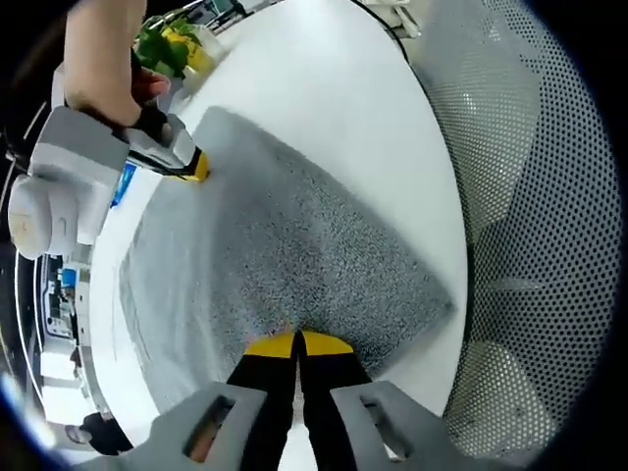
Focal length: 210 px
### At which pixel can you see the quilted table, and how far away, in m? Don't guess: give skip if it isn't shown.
skip

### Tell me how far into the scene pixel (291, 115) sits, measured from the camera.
Its depth is about 0.180 m.

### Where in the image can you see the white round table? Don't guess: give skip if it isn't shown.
(323, 87)

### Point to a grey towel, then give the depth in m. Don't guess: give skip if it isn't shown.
(284, 244), 0.137 m

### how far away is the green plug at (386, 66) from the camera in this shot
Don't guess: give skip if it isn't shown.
skip

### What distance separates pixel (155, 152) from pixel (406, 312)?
Around 0.179 m.

